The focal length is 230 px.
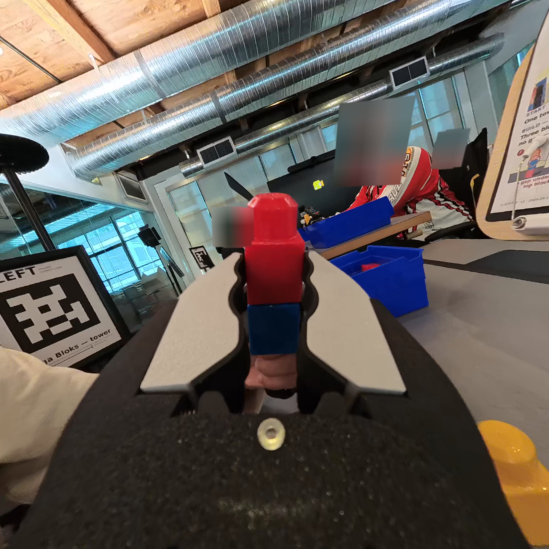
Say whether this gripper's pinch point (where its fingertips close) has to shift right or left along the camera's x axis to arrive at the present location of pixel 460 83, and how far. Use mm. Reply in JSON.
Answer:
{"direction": "right", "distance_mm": 3820}

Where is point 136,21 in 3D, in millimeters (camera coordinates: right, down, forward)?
(-1383, -2530, 2304)

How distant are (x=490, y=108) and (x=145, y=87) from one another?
616.6 centimetres

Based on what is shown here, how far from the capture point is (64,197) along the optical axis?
11.982 ft

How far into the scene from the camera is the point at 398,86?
4025 millimetres

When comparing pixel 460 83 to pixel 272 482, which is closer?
pixel 272 482

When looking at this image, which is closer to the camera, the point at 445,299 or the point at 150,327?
the point at 150,327

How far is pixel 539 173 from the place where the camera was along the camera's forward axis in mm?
234

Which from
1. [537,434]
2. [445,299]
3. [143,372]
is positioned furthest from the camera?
[445,299]

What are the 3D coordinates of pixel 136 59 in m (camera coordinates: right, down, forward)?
(-1.301, -2.020, 2.168)

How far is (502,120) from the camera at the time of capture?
0.282 metres

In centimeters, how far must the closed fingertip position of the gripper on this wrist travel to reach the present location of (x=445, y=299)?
40.3

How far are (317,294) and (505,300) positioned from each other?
0.407m

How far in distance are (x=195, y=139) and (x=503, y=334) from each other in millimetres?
4941

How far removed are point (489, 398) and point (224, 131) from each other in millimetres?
5085

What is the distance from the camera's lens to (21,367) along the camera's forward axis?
1.143ft

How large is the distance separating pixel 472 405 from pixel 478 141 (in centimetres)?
143.5

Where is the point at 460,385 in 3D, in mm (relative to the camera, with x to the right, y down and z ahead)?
(190, 114, 236)

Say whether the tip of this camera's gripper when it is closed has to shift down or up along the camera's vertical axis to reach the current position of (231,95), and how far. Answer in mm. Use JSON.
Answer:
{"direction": "up", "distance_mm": 2248}

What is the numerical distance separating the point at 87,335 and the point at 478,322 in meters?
0.825

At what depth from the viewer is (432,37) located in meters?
3.780

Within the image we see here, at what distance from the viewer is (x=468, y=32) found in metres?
4.182

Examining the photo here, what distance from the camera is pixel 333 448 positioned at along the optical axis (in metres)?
0.047

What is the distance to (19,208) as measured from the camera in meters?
3.194

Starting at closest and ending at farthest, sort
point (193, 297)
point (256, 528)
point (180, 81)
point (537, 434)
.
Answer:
1. point (256, 528)
2. point (193, 297)
3. point (537, 434)
4. point (180, 81)

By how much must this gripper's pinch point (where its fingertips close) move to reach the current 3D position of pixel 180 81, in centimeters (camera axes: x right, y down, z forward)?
(-97.5, -199.3, 224.1)

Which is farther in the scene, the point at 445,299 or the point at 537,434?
the point at 445,299
